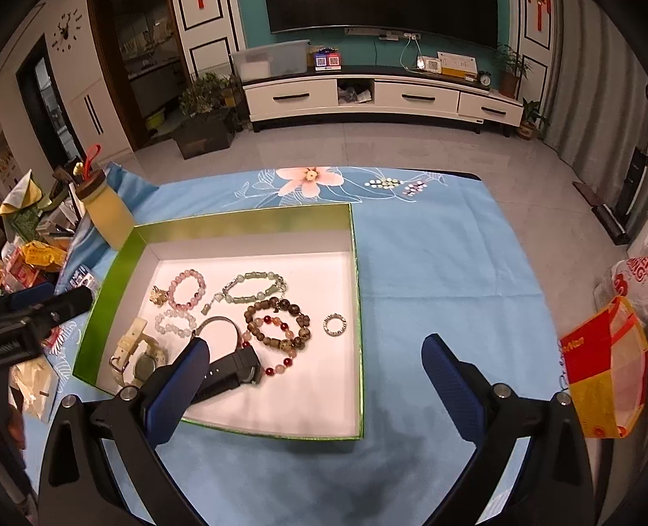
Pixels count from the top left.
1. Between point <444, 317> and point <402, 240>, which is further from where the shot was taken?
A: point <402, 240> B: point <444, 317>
A
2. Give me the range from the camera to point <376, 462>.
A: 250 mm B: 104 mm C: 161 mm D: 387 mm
C
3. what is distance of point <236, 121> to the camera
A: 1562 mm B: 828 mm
A
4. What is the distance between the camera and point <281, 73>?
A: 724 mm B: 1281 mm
B
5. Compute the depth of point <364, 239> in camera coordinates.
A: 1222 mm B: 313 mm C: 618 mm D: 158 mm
B
